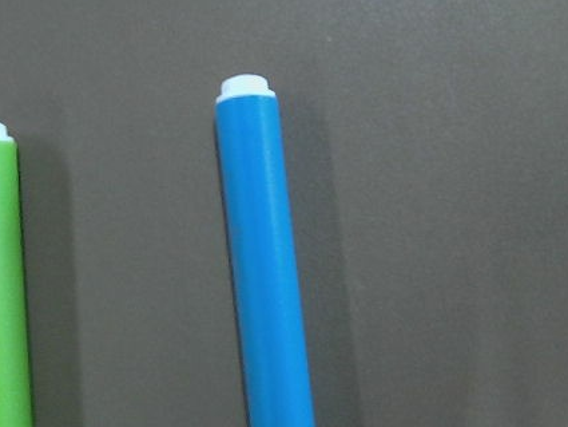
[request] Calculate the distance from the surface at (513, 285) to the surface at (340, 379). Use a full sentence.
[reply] Between the surface at (513, 285) and the surface at (340, 379), the distance is 5.0 cm.
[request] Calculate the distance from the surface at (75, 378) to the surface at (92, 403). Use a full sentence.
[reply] Between the surface at (75, 378) and the surface at (92, 403), the distance is 0.8 cm.
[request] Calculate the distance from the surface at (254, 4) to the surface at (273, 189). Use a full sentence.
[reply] Between the surface at (254, 4) and the surface at (273, 189), the distance is 5.2 cm.
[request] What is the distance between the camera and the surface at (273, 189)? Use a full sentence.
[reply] By my estimate, the surface at (273, 189) is 15.2 cm from the camera.
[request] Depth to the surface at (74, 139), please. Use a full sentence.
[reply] The surface at (74, 139) lies at roughly 16.4 cm from the camera.
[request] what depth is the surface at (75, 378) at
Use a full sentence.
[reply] The camera sees the surface at (75, 378) at a depth of 16.3 cm.
